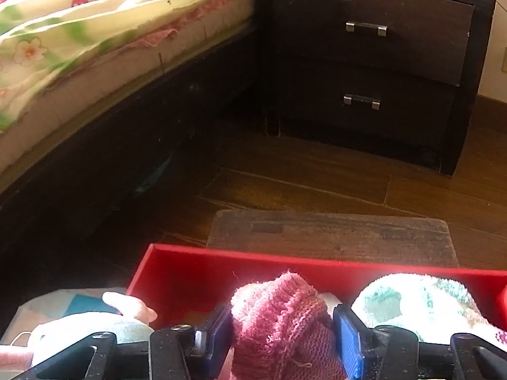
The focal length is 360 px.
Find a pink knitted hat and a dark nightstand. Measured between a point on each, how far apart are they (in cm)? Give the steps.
Pink knitted hat: pixel (285, 354), depth ~ 11.8 cm
Dark nightstand: pixel (373, 58), depth ~ 73.3 cm
Difference in the image plane ~ 47.2 cm
Depth difference = 73.3 - 11.8 = 61.5 cm
Distance = sqrt(difference in the image plane**2 + depth difference**2) = sqrt(47.2**2 + 61.5**2) = 77.5 cm
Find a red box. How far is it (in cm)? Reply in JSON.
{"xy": [180, 282], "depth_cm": 27.3}
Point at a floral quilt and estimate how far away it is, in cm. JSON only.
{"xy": [30, 28], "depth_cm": 34.3}
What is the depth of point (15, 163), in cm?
34.2
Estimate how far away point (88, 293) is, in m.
0.31
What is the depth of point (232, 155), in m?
0.94
